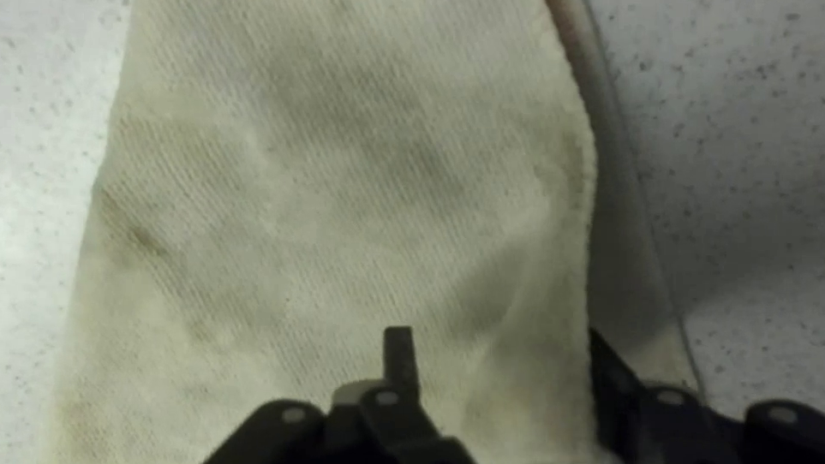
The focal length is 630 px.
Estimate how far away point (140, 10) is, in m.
0.173
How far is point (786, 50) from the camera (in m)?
0.161
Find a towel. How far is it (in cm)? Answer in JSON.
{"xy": [346, 184], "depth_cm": 18.2}
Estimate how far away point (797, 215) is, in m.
0.176
